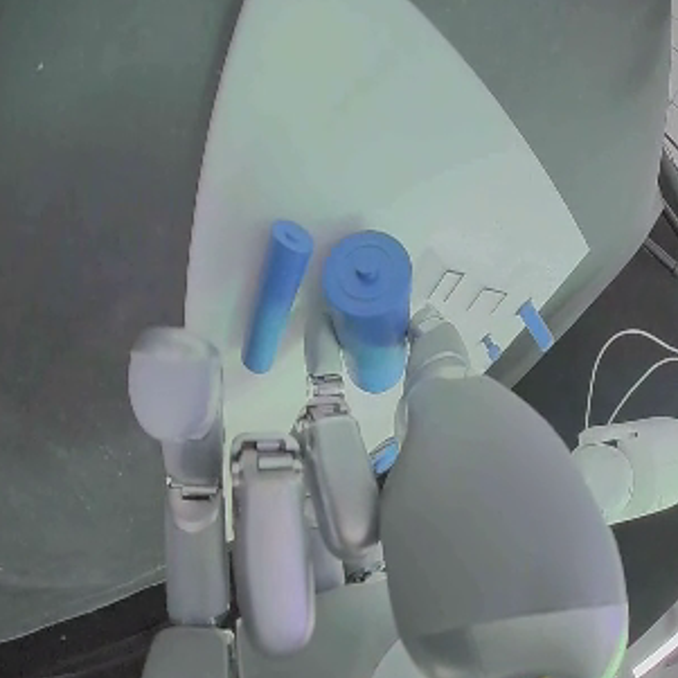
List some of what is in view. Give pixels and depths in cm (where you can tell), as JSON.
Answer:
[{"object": "blue rod", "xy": [278, 296], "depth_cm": 10.0}, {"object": "blue cylinder", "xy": [368, 302]}]

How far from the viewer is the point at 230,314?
0.377 feet

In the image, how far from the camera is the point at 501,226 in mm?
160

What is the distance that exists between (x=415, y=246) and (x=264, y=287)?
7.5 cm

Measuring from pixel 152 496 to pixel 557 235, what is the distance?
344 millimetres

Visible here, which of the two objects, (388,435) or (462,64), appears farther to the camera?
(388,435)

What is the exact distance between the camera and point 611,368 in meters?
0.542

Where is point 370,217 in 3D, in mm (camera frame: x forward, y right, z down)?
(117, 12, -38)

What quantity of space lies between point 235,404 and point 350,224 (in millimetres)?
93

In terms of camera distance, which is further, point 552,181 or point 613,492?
point 613,492

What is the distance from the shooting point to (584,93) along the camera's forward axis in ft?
0.368

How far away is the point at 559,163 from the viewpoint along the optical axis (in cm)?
14.4

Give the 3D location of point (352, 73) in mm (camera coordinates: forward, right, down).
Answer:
(77, 2, -62)

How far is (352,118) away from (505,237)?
5.11 inches

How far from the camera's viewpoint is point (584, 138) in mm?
137

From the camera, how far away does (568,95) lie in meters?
0.110

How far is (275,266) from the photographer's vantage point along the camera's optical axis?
94 mm

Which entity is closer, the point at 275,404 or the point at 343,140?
the point at 343,140
